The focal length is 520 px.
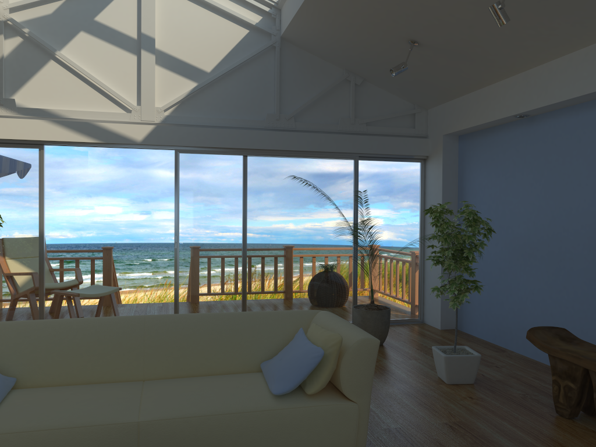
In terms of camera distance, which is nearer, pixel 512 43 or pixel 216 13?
pixel 512 43

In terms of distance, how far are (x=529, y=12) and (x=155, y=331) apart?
11.0 ft

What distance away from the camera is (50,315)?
6481mm

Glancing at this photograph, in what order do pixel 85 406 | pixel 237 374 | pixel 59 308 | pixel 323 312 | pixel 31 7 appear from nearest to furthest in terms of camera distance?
pixel 85 406 < pixel 237 374 < pixel 323 312 < pixel 31 7 < pixel 59 308

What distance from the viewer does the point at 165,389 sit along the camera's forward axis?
2.75m

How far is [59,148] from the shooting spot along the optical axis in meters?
11.0

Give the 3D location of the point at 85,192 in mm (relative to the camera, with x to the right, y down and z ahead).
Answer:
(-4643, -667, 11265)

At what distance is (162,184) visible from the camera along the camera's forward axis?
38.7ft

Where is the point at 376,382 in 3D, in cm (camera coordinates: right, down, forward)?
(61, 123, 399)

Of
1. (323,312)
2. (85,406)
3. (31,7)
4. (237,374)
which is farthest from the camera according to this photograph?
(31,7)

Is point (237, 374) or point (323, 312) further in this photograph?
point (323, 312)

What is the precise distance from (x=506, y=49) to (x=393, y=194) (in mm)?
2236

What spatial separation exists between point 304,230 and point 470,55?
8.12 feet

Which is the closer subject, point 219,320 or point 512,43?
point 219,320

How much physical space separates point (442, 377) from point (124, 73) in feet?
13.8

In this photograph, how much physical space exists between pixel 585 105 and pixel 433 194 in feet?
6.96

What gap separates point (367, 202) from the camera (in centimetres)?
545

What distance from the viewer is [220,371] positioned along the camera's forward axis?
309cm

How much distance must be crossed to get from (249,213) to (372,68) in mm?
2063

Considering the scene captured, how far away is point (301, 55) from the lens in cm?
580

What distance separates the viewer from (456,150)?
231 inches

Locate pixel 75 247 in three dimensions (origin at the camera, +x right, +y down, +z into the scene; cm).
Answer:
(-482, 51, 1121)

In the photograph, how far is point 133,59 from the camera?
17.6 ft
